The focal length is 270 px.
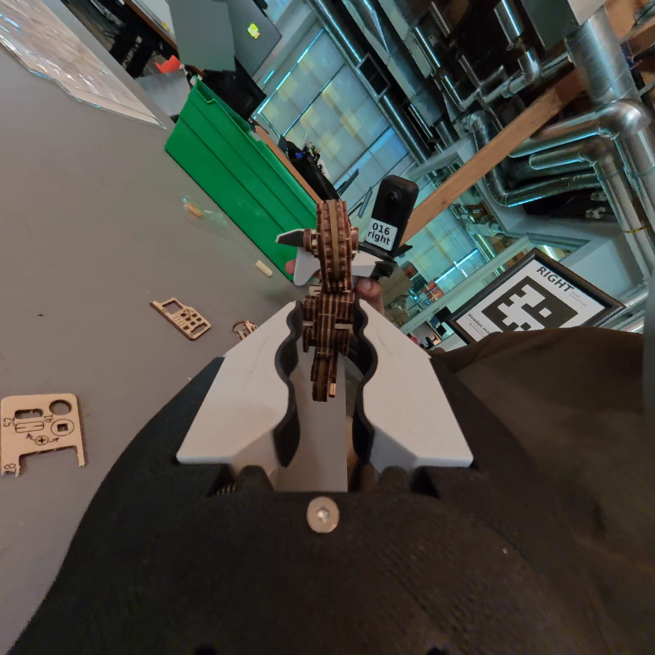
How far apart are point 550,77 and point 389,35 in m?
2.461

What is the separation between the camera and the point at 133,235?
0.740 ft

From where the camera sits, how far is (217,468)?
6.1cm

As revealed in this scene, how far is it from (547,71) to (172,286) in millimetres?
3523

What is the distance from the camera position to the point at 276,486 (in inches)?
6.93

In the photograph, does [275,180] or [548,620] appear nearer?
[548,620]

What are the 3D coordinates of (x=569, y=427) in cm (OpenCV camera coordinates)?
(21.0, 8.7, 23.9)

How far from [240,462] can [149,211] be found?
292 mm

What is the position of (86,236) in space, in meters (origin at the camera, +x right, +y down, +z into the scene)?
(-0.163, -0.062, 0.186)

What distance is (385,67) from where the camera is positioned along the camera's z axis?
4703 millimetres

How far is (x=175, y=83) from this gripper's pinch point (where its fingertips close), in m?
3.454

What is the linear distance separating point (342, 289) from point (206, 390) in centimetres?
8.3

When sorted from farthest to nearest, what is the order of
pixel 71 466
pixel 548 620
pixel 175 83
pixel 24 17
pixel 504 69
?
pixel 504 69
pixel 175 83
pixel 24 17
pixel 71 466
pixel 548 620

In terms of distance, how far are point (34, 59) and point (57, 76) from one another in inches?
0.70

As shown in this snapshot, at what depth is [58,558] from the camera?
0.298 feet

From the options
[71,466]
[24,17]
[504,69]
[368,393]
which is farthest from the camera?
[504,69]

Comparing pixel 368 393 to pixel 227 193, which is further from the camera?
pixel 227 193

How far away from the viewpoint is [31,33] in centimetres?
31.1

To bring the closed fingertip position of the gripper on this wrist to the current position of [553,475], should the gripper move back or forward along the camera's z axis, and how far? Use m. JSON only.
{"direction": "forward", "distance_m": 0.064}

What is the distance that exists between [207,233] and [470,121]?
13.923 feet

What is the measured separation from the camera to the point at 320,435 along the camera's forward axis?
0.249 meters

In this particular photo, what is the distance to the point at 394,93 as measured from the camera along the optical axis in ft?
16.155

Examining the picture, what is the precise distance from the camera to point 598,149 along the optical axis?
202.4 cm

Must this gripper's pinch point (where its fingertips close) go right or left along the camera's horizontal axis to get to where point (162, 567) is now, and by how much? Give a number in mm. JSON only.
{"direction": "left", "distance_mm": 26}

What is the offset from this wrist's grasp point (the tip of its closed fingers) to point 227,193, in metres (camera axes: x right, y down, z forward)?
(-0.151, -0.186, 0.260)

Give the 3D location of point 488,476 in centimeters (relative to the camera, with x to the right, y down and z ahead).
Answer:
(3.5, 3.3, 6.0)

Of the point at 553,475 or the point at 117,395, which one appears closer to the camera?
the point at 117,395
